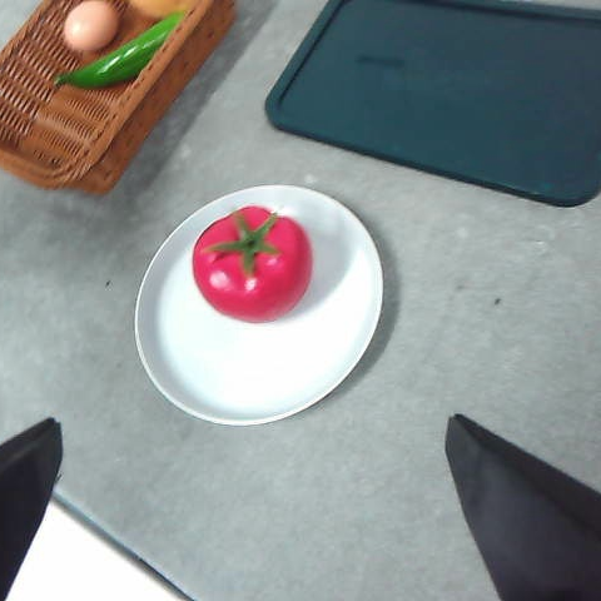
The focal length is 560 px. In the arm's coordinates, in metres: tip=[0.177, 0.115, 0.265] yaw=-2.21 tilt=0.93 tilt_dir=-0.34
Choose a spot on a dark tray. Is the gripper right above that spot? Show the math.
Dark tray: at (512, 97)
Where the gripper would land: (409, 544)
Offset right in the picture ≈ 0.113 m
Offset up in the picture ≈ 0.296 m
Picture right, in the arm's axes = (cos(yaw), sin(yaw)) = (cos(-2.21), sin(-2.21)) = (-0.597, -0.803)
Picture up, in the arm's axes = (-sin(yaw), cos(yaw)) = (0.803, -0.597)
Move = offset right × picture right + offset up × picture up = 0.113 × (-0.597, -0.803) + 0.296 × (0.803, -0.597) = (0.170, -0.267) m
New position = tip + move = (0.177, 0.115) + (0.170, -0.267) = (0.347, -0.152) m
Distance to move = √(0.170² + (-0.267)²) = 0.317 m
Lined up (within 0.02 m)? 0.317 ≥ 0.02, so no
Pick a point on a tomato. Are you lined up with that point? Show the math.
Tomato: at (251, 259)
Where the gripper would land: (409, 544)
Offset right in the picture ≈ -0.069 m
Offset up in the picture ≈ 0.161 m
Picture right, in the arm's axes = (cos(yaw), sin(yaw)) = (cos(-2.21), sin(-2.21)) = (-0.597, -0.803)
Picture up, in the arm's axes = (-sin(yaw), cos(yaw)) = (0.803, -0.597)
Move = offset right × picture right + offset up × picture up = -0.069 × (-0.597, -0.803) + 0.161 × (0.803, -0.597) = (0.170, -0.041) m
New position = tip + move = (0.177, 0.115) + (0.170, -0.041) = (0.347, 0.074) m
Distance to move = √(0.170² + (-0.041)²) = 0.175 m
Lined up (within 0.02 m)? 0.175 ≥ 0.02, so no
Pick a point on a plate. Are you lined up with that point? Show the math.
Plate: at (232, 372)
Where the gripper would land: (409, 544)
Offset right in the picture ≈ -0.106 m
Offset up in the picture ≈ 0.113 m
Picture right, in the arm's axes = (cos(yaw), sin(yaw)) = (cos(-2.21), sin(-2.21)) = (-0.597, -0.803)
Picture up, in the arm's axes = (-sin(yaw), cos(yaw)) = (0.803, -0.597)
Move = offset right × picture right + offset up × picture up = -0.106 × (-0.597, -0.803) + 0.113 × (0.803, -0.597) = (0.154, 0.018) m
New position = tip + move = (0.177, 0.115) + (0.154, 0.018) = (0.331, 0.133) m
Distance to move = √(0.154² + 0.018²) = 0.155 m
Lined up (within 0.02 m)? 0.155 ≥ 0.02, so no
